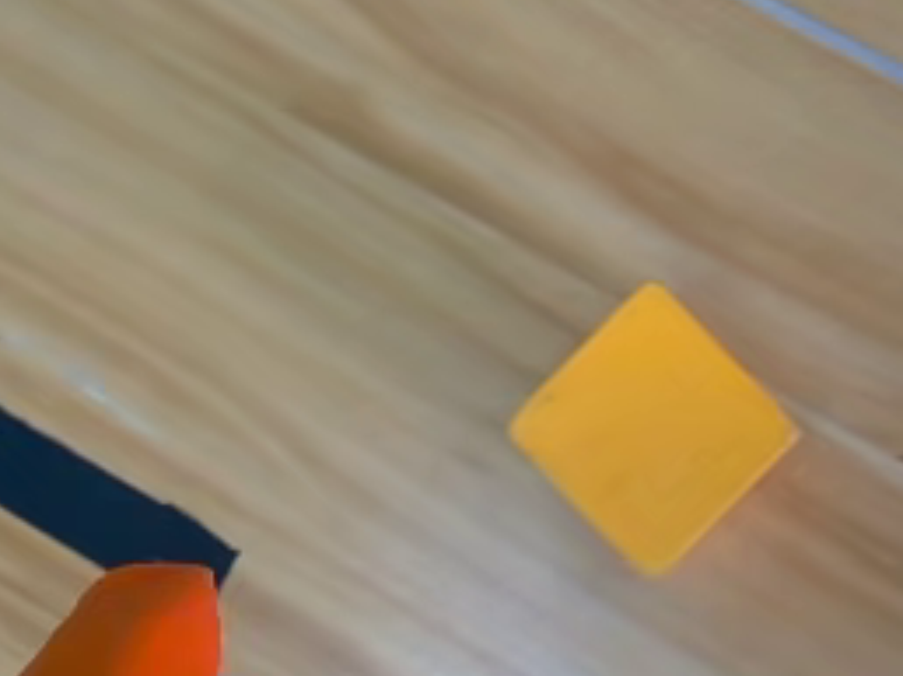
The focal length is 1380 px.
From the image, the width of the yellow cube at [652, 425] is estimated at 4 cm.
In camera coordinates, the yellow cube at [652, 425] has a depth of 25 cm.
